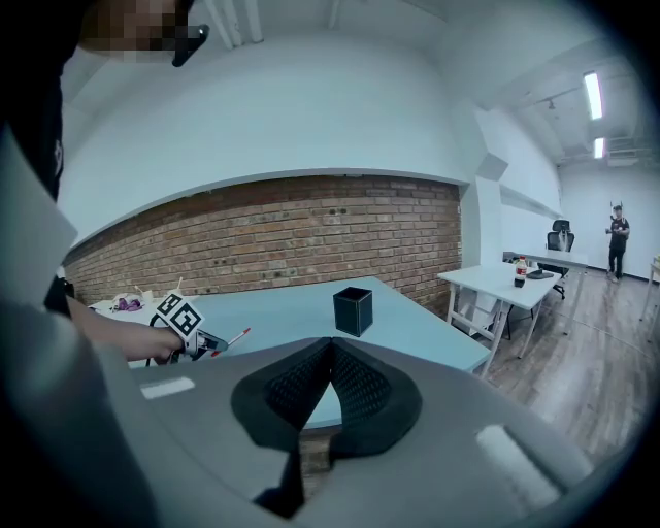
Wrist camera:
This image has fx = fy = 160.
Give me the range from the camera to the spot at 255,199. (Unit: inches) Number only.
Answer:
33.0
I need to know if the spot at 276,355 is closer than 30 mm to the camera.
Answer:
no
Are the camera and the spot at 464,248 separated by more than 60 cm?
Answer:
yes
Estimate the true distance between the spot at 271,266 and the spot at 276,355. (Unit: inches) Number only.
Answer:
35.5
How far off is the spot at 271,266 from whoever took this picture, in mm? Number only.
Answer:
911
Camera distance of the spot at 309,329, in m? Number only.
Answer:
0.469
